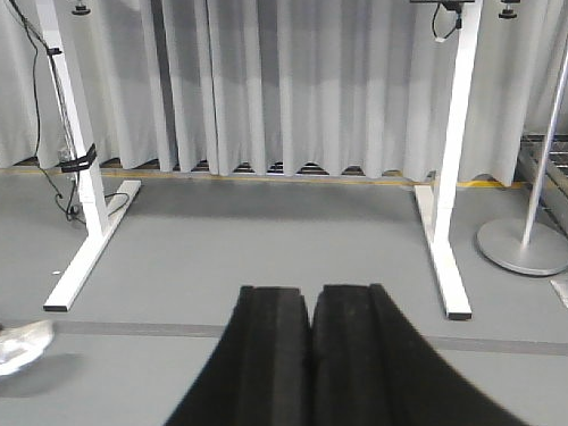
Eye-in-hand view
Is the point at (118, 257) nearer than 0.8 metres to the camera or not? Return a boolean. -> False
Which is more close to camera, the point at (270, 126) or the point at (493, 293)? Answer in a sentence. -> The point at (493, 293) is nearer.
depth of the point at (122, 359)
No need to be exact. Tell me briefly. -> Roughly 1.4 metres.
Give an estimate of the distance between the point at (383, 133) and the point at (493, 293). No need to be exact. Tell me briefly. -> Close to 0.7 metres.
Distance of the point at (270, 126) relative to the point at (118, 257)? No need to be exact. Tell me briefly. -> Roughly 0.7 metres.
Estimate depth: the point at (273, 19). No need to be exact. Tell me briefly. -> Roughly 1.8 metres.
